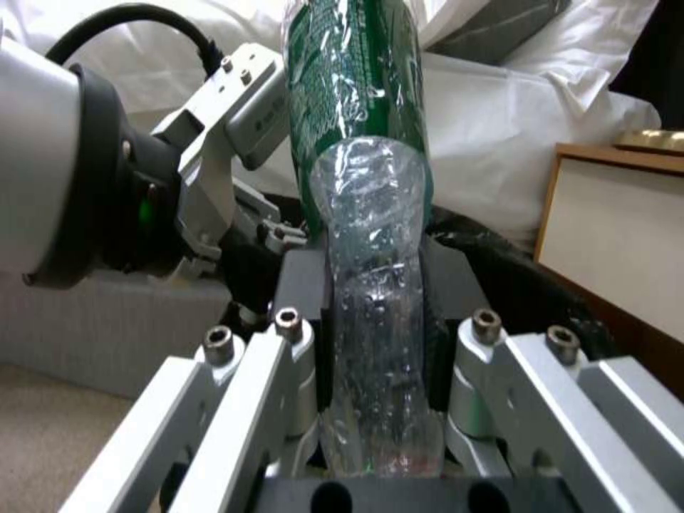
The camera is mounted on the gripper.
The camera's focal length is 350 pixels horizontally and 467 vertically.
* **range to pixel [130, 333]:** 0.584 meters
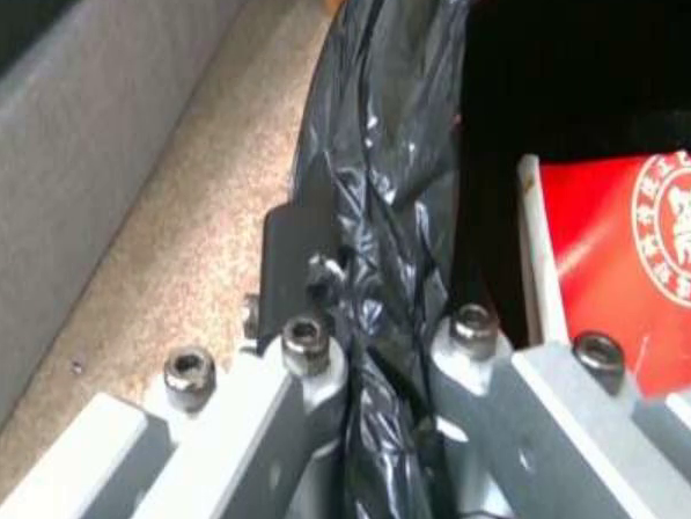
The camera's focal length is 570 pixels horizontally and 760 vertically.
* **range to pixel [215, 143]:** 0.598 meters
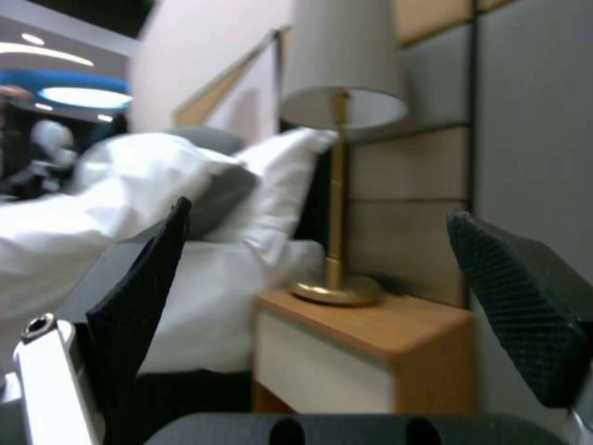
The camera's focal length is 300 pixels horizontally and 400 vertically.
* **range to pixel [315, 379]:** 0.588 meters
